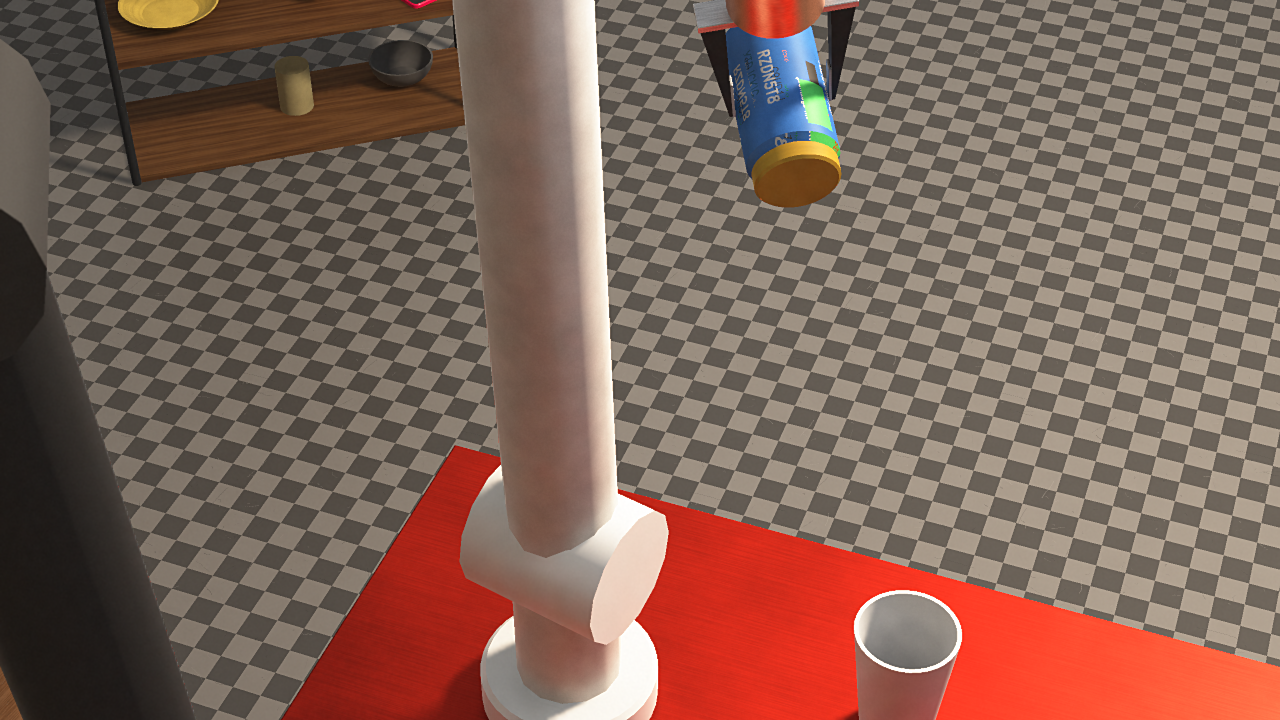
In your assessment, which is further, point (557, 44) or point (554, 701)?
point (554, 701)

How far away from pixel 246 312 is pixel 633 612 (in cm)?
160.7

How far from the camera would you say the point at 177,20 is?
10.006 ft

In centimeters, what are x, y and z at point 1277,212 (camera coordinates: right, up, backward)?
(96.0, 22.2, -306.0)

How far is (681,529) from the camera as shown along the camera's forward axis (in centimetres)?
162.0

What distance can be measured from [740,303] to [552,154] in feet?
5.913

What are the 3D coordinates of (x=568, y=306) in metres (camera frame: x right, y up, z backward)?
(-0.042, 0.031, -1.191)

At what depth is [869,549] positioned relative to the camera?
2.548 m

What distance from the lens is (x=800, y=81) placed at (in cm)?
141.1

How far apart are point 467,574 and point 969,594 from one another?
16.29 inches

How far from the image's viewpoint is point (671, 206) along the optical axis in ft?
10.075

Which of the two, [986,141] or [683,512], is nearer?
[683,512]

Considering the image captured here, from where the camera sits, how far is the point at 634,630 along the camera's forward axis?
58.93 inches

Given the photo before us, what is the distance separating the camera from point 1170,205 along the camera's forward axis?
3072mm

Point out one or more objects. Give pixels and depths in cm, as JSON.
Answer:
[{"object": "jar", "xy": [783, 117], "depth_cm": 139.3}]

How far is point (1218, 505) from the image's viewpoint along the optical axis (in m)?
2.605

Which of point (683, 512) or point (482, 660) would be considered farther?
point (683, 512)

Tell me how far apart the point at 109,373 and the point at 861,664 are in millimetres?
1655
